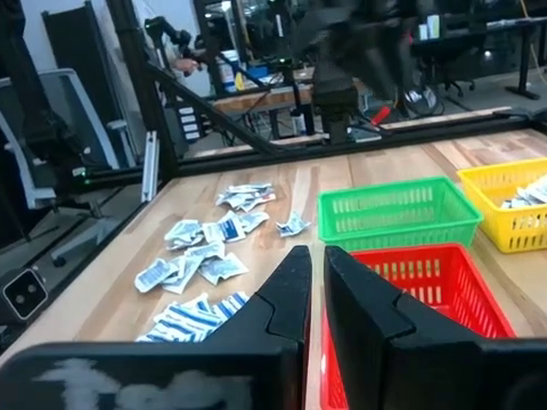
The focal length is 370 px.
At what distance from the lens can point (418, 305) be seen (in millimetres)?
68

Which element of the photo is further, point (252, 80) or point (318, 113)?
point (252, 80)

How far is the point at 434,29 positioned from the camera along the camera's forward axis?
328.5 cm

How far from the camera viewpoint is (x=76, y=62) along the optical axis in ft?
9.506

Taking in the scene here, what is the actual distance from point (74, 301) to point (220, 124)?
0.432 m

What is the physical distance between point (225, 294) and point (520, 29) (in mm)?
4182

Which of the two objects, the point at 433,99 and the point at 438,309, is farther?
the point at 433,99

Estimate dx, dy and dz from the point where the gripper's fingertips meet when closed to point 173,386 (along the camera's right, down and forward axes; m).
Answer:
(-0.024, -0.002, -0.075)

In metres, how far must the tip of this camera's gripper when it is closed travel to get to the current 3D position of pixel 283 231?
0.386

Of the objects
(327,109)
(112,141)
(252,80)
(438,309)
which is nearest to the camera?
(438,309)

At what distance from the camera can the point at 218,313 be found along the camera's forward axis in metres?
0.357

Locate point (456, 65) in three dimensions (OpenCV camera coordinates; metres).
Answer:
(2.055, -1.567, 4.043)

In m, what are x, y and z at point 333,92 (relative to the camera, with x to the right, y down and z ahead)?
(0.111, -0.208, 0.681)

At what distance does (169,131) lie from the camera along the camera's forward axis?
0.759m

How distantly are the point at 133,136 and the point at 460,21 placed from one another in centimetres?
307.9

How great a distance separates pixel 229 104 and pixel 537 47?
4394mm

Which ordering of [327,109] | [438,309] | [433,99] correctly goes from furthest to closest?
[433,99] → [327,109] → [438,309]

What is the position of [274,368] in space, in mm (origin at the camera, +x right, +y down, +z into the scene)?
(0, 15, 33)

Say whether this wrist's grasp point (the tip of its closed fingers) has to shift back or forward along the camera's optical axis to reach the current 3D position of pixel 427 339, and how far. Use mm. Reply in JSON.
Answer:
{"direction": "back", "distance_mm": 52}

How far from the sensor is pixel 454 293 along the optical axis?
0.297 metres

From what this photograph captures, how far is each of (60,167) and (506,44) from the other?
484.6 cm

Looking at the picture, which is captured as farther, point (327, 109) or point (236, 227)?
point (327, 109)

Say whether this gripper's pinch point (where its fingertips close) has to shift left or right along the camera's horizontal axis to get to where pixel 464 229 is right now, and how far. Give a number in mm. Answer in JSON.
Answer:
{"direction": "right", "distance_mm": 161}

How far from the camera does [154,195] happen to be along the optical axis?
0.724 m

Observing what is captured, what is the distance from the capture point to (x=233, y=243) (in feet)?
1.614

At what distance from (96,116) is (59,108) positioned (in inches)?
6.44

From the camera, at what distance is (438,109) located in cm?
330.1
